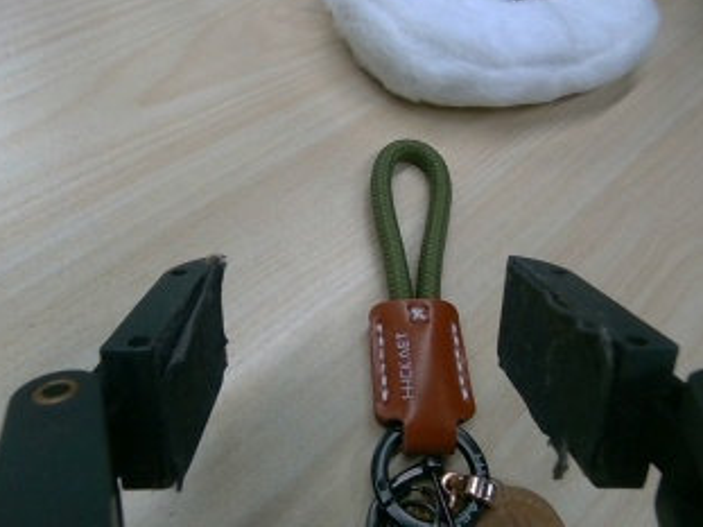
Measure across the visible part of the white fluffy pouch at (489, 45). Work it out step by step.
Real size ≈ 12.6 cm
Endpoints: (349, 45), (649, 45)
Size in the image = 649 - 349 = 300 px
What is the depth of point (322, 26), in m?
0.215
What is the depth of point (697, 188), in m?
0.189
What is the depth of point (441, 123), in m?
0.190
